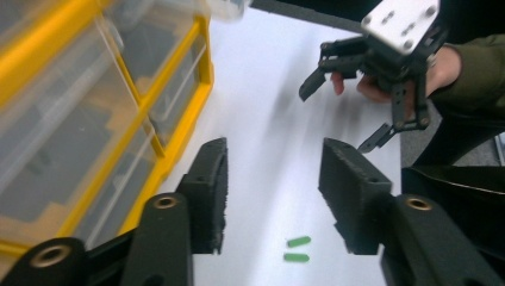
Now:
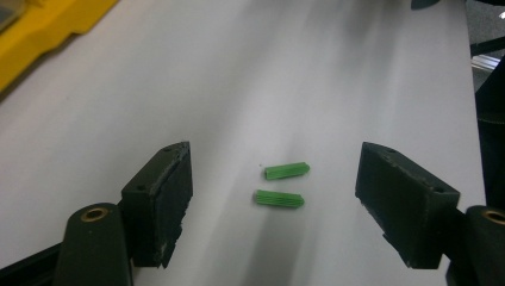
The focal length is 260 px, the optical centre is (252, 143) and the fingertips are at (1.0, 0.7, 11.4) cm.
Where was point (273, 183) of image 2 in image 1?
[293, 248]
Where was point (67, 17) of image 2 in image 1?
[175, 158]
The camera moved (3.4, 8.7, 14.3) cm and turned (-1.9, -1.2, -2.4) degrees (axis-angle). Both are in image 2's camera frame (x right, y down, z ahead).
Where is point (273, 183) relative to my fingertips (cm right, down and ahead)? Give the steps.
Match in image 1: (293, 248)
Lens distortion: small
Without the rotation = (293, 248) rotated by (1.9, 1.2, 2.4) degrees = (294, 240)
Disparity in y = 240 − 183 = 57 px
Pixels from centre = 240 − 143 = 97 px
Depth = (focal length × move down − pixels from centre × move ahead) / disparity = (260 × 8.7 − 97 × 14.3) / 57 = (2262 − 1387.1) / 57 = 874.9 / 57 = 15.3 cm
Right of the camera = (x − centre x) × depth / focal length = (273 − 252) × 15.3 / 260 = 1.2 cm
Down from the camera = (y − centre y) × depth / focal length = (183 − 143) × 15.3 / 260 = 2.4 cm
Offset = (right, down, depth) − fingertips = (1.2, 2.4, 15.3) − (1.0, 0.7, 11.4) = (0.2, 1.7, 3.9) cm
Between the fingers? no
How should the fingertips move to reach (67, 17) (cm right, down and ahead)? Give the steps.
Match in image 1: (175, 158)
Lens distortion: small
Without the rotation = (175, 158) rotated by (1.9, 1.2, 2.4) degrees = (181, 146)
Disparity in y = 146 − 17 = 129 px
Pixels from centre = 146 − 143 = 3 px
Depth = (focal length × move down − pixels from centre × move ahead) / disparity = (260 × 8.7 − 3 × 14.3) / 129 = (2262 − 42.9) / 129 = 2219.1 / 129 = 17.2 cm
Right of the camera ≈ -12.4 cm
Down from the camera ≈ -8.4 cm
Offset = (right, down, depth) − fingertips = (-12.4, -8.4, 17.2) − (1.0, 0.7, 11.4) = (-13.4, -9.1, 5.8) cm
Between the fingers? no
